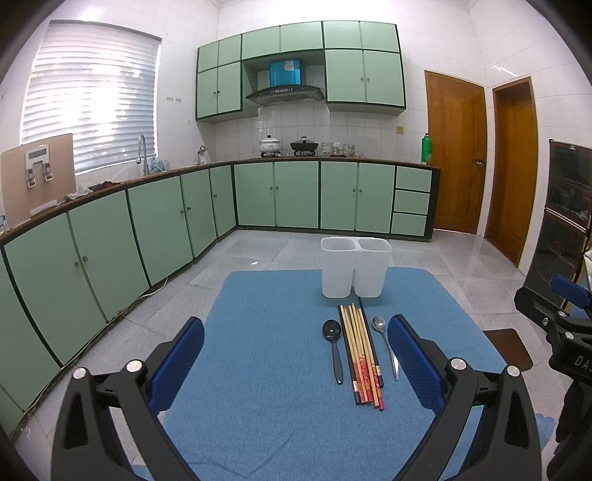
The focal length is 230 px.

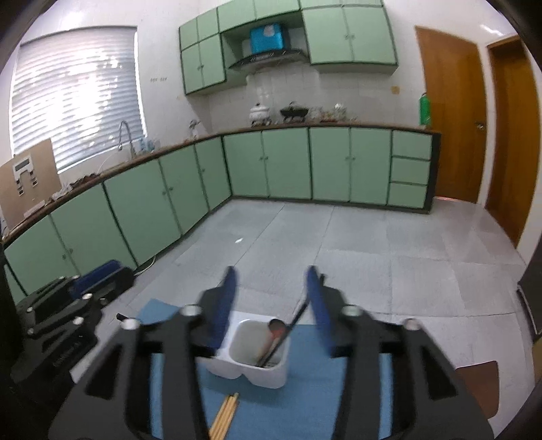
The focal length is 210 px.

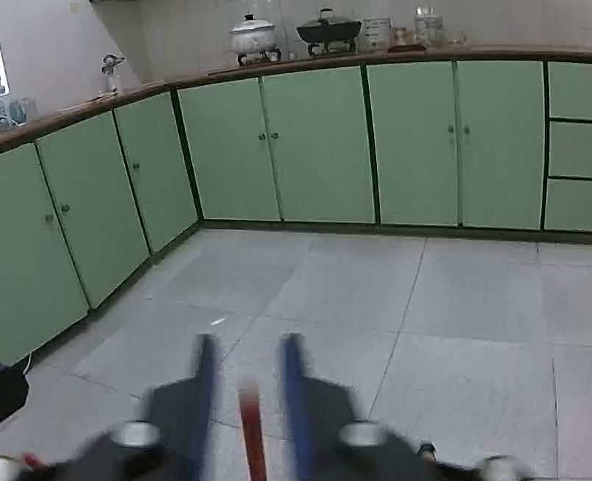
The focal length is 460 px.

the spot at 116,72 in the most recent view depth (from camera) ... 2.25 m.
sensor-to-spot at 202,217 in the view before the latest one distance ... 1.91 m.
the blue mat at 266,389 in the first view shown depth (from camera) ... 0.29 m.
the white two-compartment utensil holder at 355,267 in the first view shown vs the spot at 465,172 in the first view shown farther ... The spot at 465,172 in the first view shown.
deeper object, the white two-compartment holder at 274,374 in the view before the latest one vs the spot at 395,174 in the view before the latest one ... The spot at 395,174 in the view before the latest one.
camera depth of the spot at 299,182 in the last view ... 2.04 m.
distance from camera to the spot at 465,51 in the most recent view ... 1.53 m.
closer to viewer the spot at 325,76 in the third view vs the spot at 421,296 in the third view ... The spot at 421,296 in the third view.
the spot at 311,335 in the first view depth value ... 0.40 m.
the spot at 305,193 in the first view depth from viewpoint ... 2.19 m.
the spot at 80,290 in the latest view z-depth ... 1.56 m.
